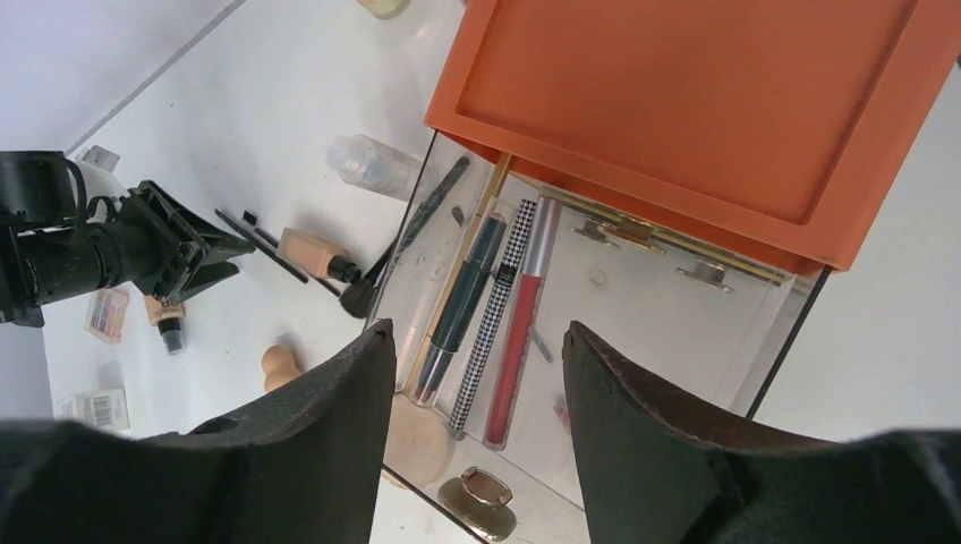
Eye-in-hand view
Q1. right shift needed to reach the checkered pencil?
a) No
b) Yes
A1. b) Yes

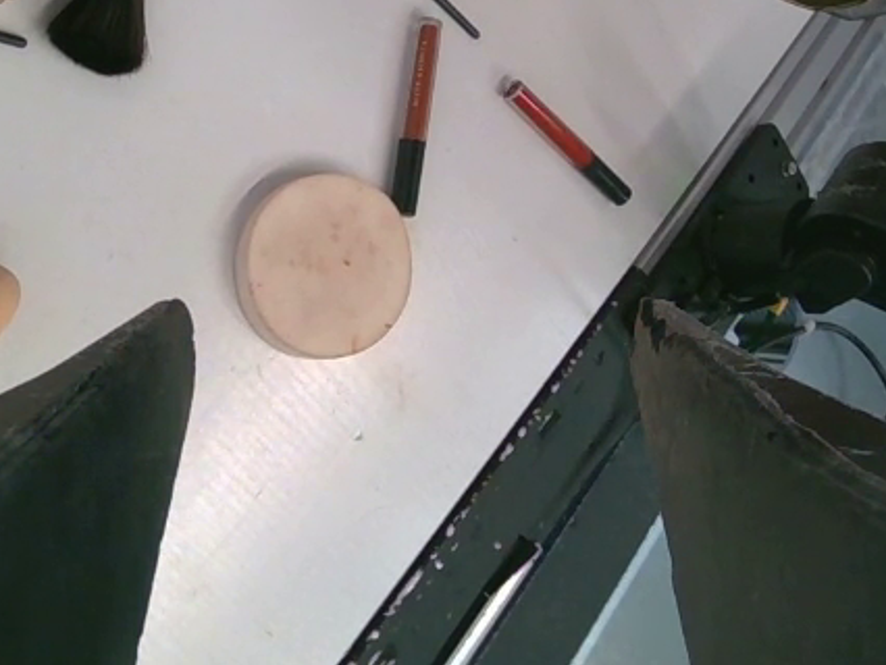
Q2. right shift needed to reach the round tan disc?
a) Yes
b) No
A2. b) No

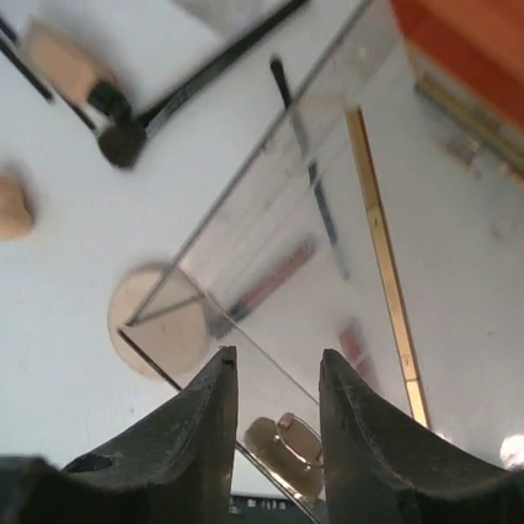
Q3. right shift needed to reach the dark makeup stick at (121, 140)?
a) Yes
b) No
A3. b) No

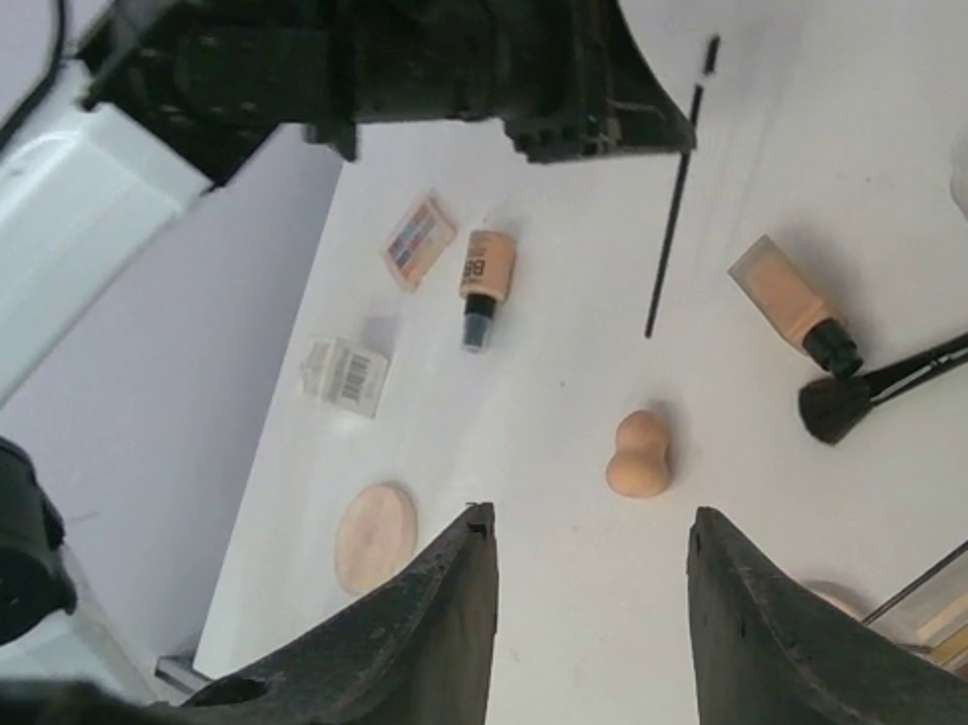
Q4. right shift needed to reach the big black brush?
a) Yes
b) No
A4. a) Yes

